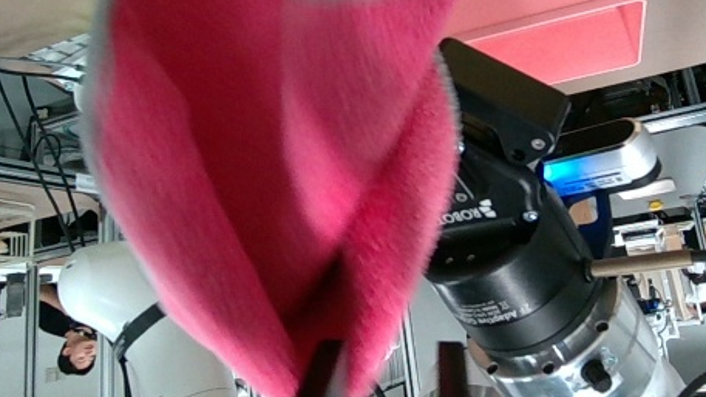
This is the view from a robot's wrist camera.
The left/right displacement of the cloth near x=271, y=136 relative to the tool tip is 1.2 inches to the left.
